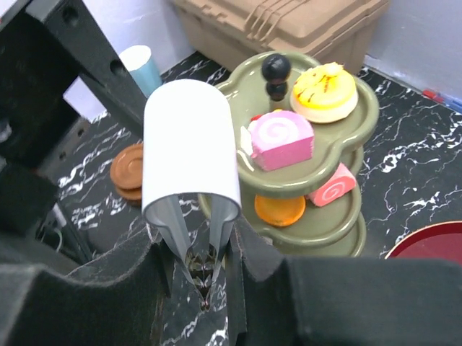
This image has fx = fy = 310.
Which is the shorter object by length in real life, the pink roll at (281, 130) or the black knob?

black knob

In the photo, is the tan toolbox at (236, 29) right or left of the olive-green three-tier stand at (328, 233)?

left

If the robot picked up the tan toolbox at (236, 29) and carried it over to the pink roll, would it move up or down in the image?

down

